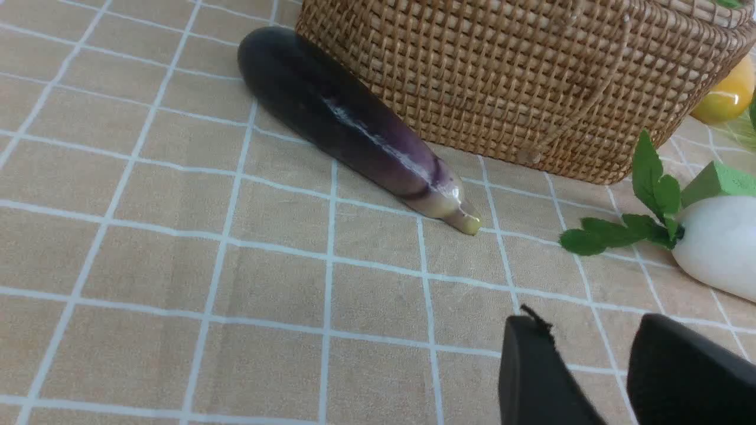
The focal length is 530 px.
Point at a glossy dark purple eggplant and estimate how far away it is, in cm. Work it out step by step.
Position in the image: (348, 127)
Opposite edges: (241, 42), (465, 209)
Size in the image = sqrt((465 - 241)^2 + (209 - 42)^2) = 279 px
True size: about 15.7 cm
Depth = focal length * true size / size in the image = 530 * 15.7 / 279 = 29.8 cm
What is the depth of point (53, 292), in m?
0.20
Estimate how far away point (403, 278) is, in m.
0.26
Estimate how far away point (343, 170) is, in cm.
30.2
